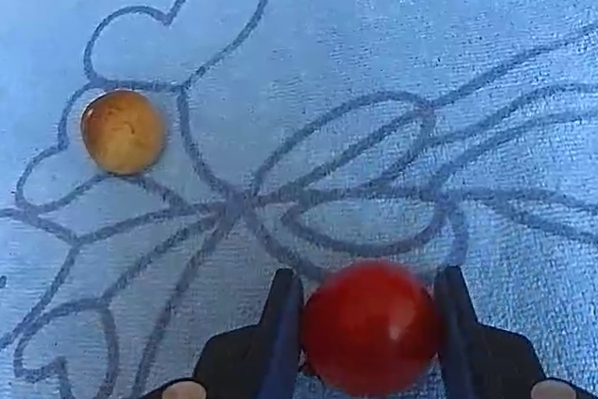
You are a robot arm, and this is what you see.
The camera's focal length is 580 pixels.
Q: What's the actual width across the small red fruit seen at (369, 337)? Answer in millimetres.
A: 28 mm
Q: Could you estimate how far the small yellow-brown fruit seen at (124, 130) is from the camera? Answer in millimetres.
A: 160 mm
Q: Between the small red fruit seen at (369, 337) and the blue towel, which is at greater depth?
A: the blue towel
